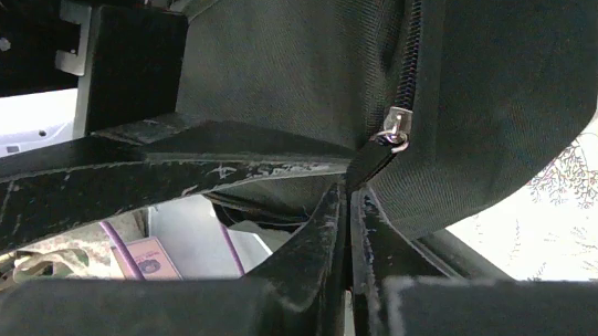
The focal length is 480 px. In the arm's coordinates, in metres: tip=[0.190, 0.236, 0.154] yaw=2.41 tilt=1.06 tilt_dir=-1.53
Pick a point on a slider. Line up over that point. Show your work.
Slider: at (395, 123)
Where the gripper would land: (518, 146)
Offset right in the image ≈ 0.004 m
Offset up in the image ≈ 0.020 m
Image right, in the arm's axes = (cos(yaw), sin(yaw)) = (cos(2.41), sin(2.41)) = (-0.744, 0.668)
Image up, in the arm's axes = (-sin(yaw), cos(yaw)) = (-0.668, -0.744)
Move = offset right × image right + offset up × image up = 0.004 × (-0.744, 0.668) + 0.020 × (-0.668, -0.744) = (-0.016, -0.012) m
New position = tip + move = (0.190, 0.236) + (-0.016, -0.012) = (0.174, 0.224) m
Distance to move = √((-0.016)² + (-0.012)²) = 0.02000 m
Lined up before moving (within 0.02 m)? 0.02000 ≥ 0.02, so no
